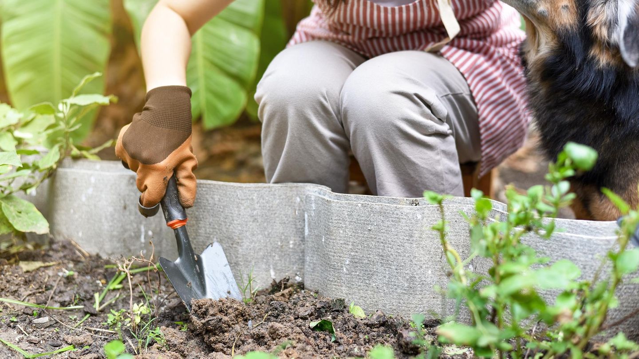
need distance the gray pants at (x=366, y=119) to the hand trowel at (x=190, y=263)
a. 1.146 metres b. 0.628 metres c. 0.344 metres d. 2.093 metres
c
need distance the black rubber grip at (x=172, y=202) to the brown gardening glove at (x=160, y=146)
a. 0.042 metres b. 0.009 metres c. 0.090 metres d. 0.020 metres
c
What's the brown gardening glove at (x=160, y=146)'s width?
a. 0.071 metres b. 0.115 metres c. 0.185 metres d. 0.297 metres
b
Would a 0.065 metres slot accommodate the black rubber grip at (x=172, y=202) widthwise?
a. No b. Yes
b
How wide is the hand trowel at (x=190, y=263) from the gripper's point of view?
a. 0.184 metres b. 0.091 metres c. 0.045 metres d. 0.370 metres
b
